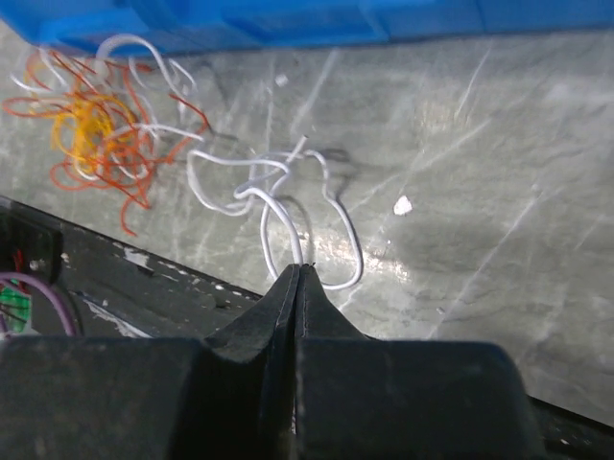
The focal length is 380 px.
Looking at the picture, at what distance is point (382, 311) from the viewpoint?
0.654ft

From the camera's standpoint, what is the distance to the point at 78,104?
0.32 m

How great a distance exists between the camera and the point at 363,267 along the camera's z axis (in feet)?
0.67

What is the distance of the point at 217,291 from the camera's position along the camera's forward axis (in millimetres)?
261

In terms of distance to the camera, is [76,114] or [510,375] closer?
[510,375]

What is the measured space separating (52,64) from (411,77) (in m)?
0.36

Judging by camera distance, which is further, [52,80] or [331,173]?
[52,80]

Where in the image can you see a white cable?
(271, 174)

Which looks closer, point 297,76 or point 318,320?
point 318,320

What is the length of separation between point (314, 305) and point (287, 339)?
0.076 ft

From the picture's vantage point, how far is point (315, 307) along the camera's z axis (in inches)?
3.90

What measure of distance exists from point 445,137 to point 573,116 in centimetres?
5.1

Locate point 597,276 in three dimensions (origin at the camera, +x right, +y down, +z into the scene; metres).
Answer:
(0.114, 0.020, 0.151)

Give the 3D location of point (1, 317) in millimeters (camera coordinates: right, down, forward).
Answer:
(-367, 105, 437)

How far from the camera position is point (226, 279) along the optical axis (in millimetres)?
257

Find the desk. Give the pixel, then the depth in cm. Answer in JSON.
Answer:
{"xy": [460, 192], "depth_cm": 17.6}

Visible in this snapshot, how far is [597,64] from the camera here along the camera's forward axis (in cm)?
14.7

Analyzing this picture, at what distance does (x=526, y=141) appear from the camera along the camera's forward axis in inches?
6.34

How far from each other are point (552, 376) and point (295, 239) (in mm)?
143
